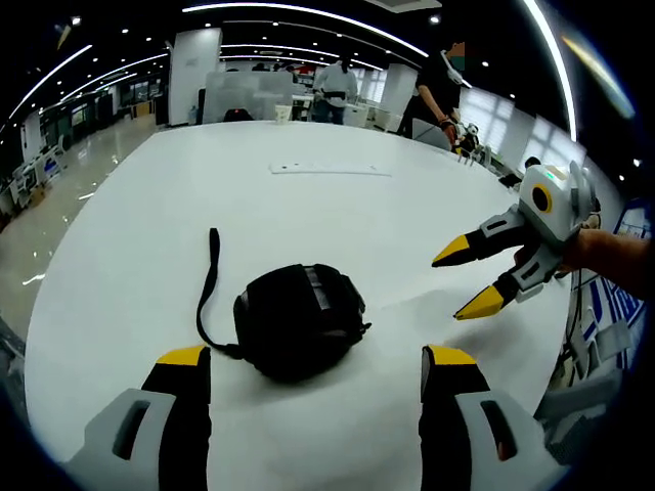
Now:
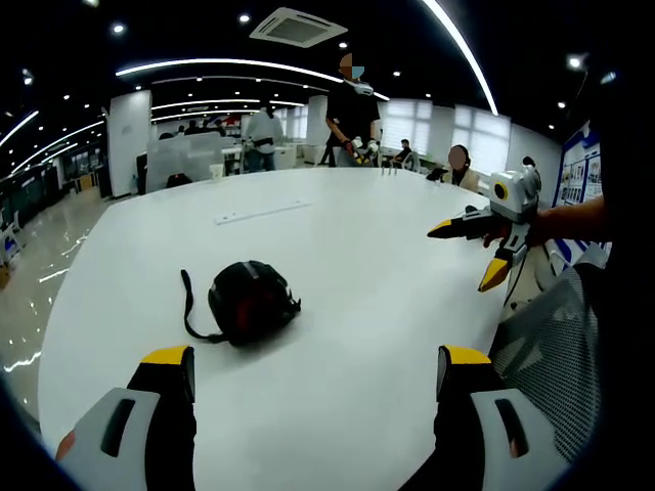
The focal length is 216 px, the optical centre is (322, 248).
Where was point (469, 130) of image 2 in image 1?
[544, 145]
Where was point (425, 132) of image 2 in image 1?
[501, 131]
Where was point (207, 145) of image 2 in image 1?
[276, 88]
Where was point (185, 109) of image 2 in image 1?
[257, 52]
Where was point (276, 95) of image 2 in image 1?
[356, 54]
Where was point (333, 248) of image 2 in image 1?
[411, 242]
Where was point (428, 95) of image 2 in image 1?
[512, 96]
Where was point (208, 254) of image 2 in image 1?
[253, 211]
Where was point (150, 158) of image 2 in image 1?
[211, 90]
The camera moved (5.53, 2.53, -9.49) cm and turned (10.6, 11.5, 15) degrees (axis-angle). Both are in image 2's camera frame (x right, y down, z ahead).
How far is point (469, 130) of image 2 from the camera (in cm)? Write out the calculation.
Same point in image 1: (544, 145)
Lens distortion: too large to triangulate
Estimated depth ≈ 394.7 cm
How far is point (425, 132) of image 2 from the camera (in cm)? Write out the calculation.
Same point in image 1: (501, 131)
Lens distortion: too large to triangulate
Estimated depth ≈ 490.7 cm
